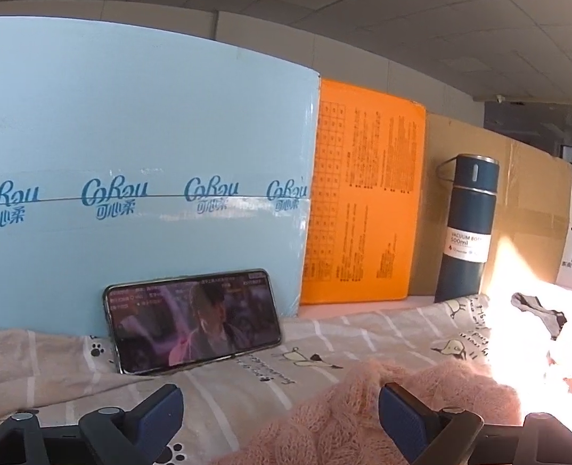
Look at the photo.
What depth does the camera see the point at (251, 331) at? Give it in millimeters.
340 millimeters.
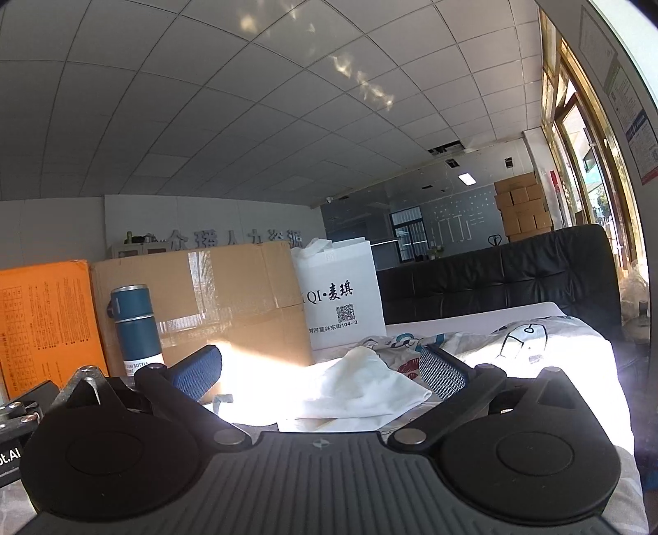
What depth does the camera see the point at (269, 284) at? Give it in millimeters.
595 millimeters.
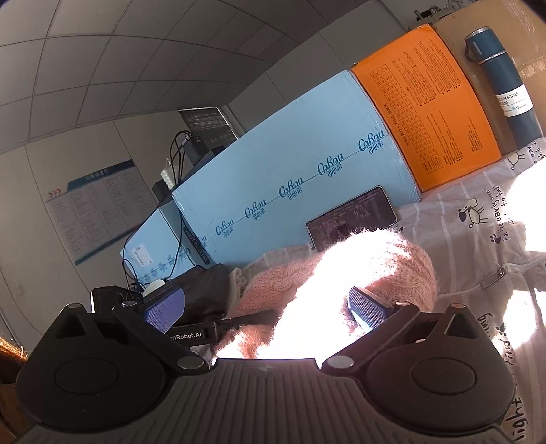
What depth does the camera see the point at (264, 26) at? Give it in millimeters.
2381 millimeters.
